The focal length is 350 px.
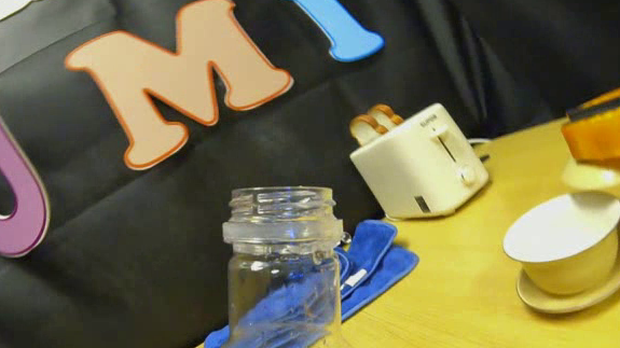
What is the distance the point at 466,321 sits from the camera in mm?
242

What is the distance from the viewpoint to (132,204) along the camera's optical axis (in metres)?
0.49

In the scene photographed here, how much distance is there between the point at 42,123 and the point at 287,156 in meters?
0.44

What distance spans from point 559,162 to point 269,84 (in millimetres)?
506

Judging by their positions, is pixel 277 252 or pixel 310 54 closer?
pixel 277 252

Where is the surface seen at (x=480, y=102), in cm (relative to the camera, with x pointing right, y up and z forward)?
(44.9, 22.9, 82.5)

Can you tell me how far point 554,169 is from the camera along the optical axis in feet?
1.35

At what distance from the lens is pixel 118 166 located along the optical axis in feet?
1.61

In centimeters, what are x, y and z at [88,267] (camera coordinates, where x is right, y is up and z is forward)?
(-35.5, -15.8, 45.2)

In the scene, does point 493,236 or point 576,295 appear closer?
point 576,295

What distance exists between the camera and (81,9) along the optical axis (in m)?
0.50

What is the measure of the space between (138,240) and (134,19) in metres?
0.47

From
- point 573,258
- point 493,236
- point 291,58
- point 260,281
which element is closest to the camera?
point 260,281

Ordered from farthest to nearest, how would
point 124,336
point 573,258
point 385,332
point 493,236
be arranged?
point 124,336 → point 493,236 → point 385,332 → point 573,258

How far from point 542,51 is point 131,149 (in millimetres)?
842

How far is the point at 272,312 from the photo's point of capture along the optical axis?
0.10 meters

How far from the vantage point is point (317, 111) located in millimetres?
641

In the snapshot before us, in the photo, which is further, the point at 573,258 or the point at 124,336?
the point at 124,336

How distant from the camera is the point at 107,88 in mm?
498

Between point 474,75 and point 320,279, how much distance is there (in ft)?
3.01

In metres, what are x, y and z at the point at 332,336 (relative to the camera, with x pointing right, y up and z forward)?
(0.008, -0.061, 0.103)

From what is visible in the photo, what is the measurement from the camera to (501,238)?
34.1 cm

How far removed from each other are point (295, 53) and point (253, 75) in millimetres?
111
